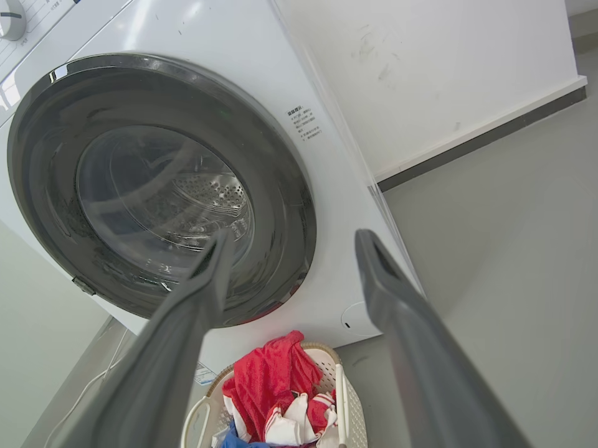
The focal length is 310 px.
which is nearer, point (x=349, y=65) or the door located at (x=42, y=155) The door located at (x=42, y=155)
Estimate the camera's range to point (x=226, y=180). 0.495 m
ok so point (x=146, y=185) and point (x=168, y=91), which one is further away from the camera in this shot Point (x=146, y=185)
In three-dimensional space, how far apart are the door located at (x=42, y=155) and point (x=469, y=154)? 1.133 m
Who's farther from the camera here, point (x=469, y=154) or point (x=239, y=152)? Point (x=469, y=154)
